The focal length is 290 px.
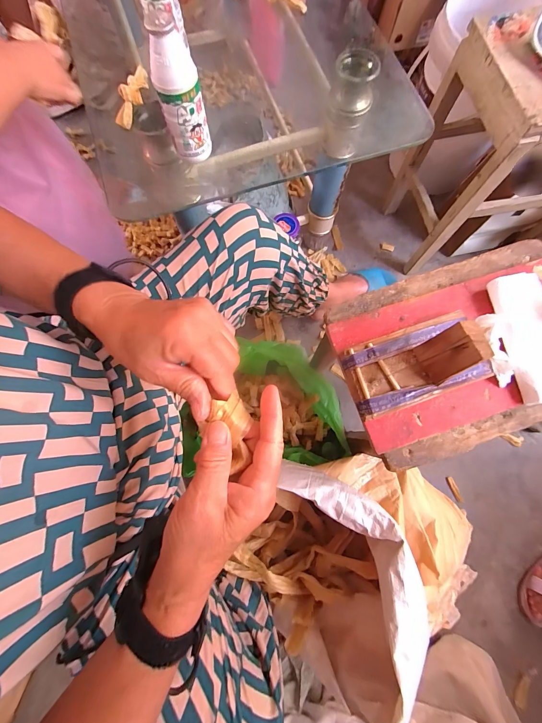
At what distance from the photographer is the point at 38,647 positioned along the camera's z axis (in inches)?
9.00

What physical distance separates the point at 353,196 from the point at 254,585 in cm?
106.4

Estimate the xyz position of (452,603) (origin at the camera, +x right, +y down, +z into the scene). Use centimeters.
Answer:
(29.6, 39.4, 46.9)

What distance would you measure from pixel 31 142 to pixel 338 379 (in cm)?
75.3

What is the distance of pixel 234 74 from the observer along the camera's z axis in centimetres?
95.4

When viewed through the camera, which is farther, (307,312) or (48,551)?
(307,312)

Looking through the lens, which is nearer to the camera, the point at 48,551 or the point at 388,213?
the point at 48,551

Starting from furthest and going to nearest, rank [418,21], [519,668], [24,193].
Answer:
[418,21], [519,668], [24,193]

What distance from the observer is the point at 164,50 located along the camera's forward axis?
293mm

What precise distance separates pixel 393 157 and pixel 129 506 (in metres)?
1.151

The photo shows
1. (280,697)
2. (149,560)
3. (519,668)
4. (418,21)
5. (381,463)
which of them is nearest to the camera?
(149,560)

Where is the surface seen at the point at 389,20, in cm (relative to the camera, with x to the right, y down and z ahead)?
(35.4, -101.9, 86.0)

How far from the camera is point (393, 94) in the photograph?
454mm

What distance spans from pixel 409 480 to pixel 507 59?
28.78 inches

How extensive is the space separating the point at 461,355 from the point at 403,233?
737 mm

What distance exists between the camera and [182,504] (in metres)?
0.187

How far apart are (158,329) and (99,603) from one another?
0.349m

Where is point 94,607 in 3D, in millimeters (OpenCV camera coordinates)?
(-203, 282, 331)

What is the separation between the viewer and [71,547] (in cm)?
25.0

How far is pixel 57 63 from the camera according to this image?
32.0 cm

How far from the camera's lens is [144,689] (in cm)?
18.7

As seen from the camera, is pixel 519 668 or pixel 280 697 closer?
pixel 280 697

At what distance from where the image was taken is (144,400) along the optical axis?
0.357 meters
